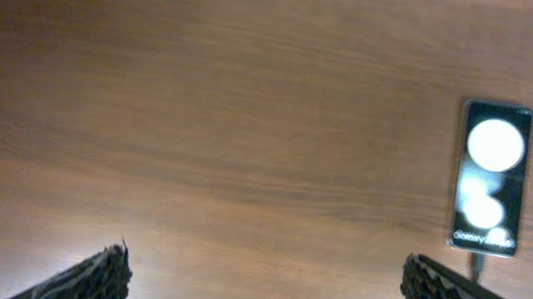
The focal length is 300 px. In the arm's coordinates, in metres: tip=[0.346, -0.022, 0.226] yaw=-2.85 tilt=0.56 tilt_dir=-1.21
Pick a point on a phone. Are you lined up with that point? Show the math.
Phone: pixel (494, 140)
Spot straight below the gripper: (281, 215)
Error right in the picture: about 0.237 m
Error up in the picture: about 0.084 m
Picture right, in the arm's axes = (cos(yaw), sin(yaw)) = (cos(-2.85), sin(-2.85)) = (-0.958, -0.287)
Picture up, in the arm's axes = (-sin(yaw), cos(yaw)) = (0.287, -0.958)
Move = error right * picture right + error up * picture up = 0.237 * (-0.958, -0.287) + 0.084 * (0.287, -0.958) = (-0.203, -0.148) m
New position = tip + move = (0.346, -0.022) + (-0.203, -0.148) = (0.143, -0.170) m
Length of the move = sqrt((-0.203)^2 + (-0.148)^2) = 0.251 m
Lined up (within 0.02 m)? 0.251 >= 0.02, so no
